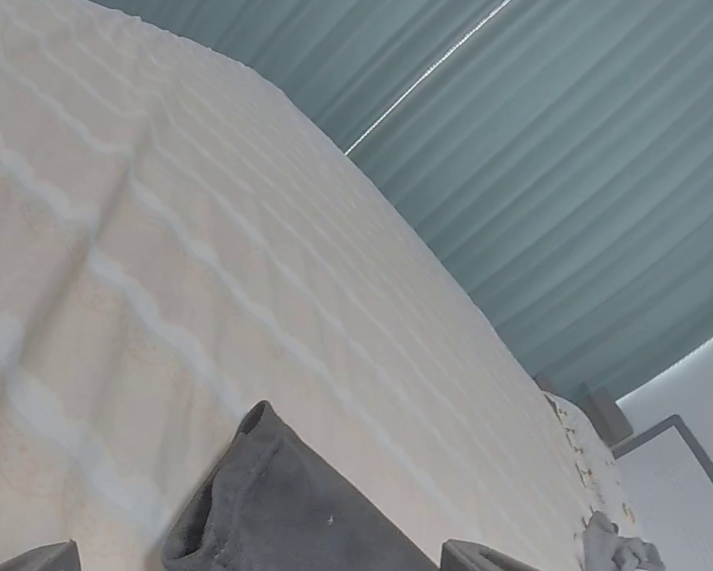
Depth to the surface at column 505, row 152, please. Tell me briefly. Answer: Looks like 1569 millimetres.
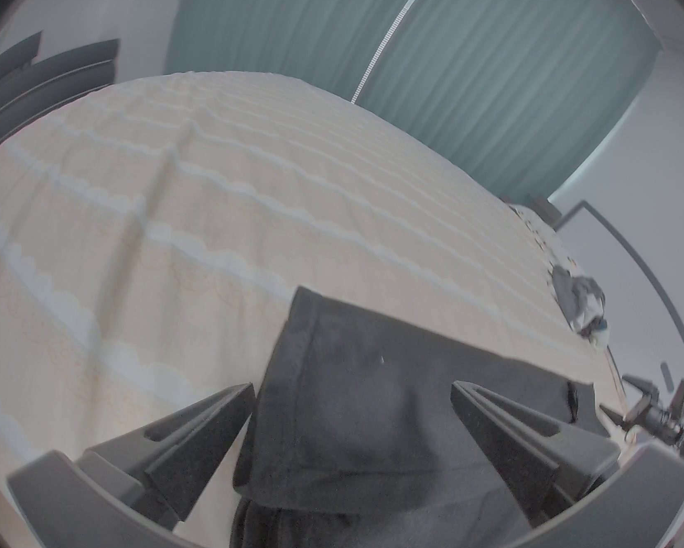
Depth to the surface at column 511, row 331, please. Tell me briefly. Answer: Looks like 220 millimetres.
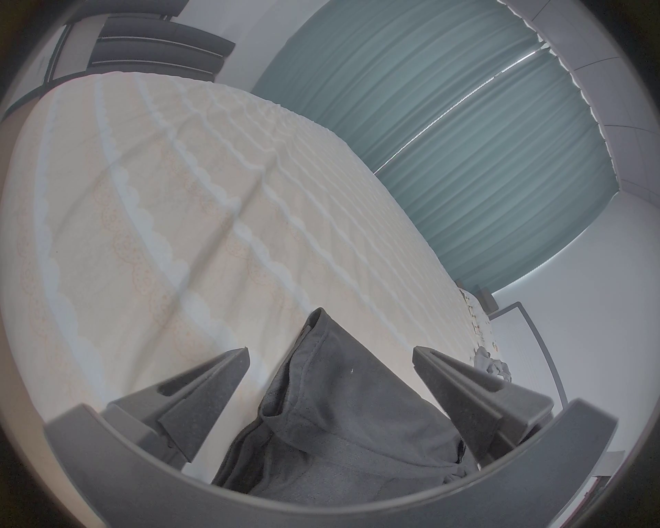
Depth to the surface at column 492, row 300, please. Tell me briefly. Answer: Looks like 1341 millimetres.
